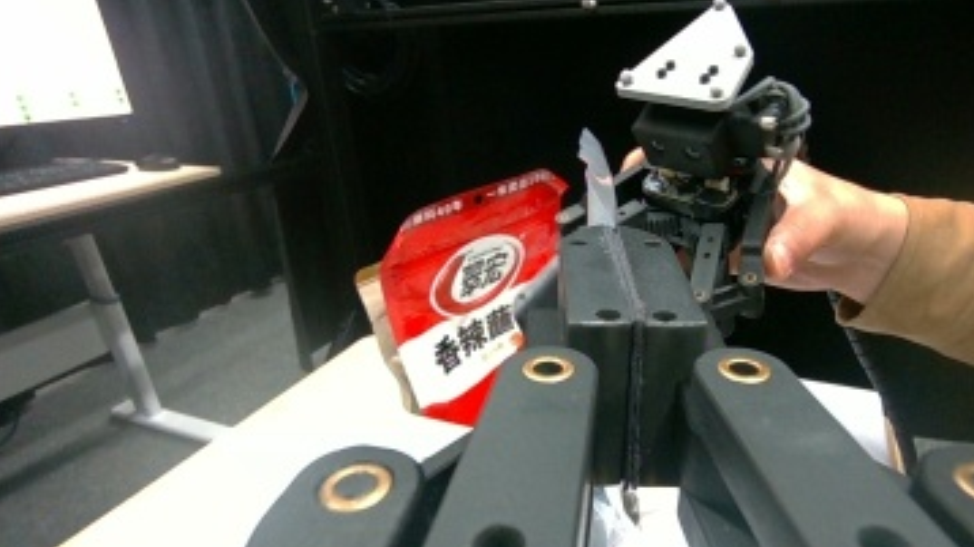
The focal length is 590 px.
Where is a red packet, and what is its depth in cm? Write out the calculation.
Location: (469, 257)
Edges: (416, 395), (499, 182)
Apparent size = √((499 − 416)² + (395 − 182)²) = 229 px
True size ≈ 16.8 cm
Depth = focal length × true size / apparent size = 590 × 16.8 / 229 = 43.3 cm
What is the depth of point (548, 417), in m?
0.069
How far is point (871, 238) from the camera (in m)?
0.335
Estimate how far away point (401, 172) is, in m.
1.378
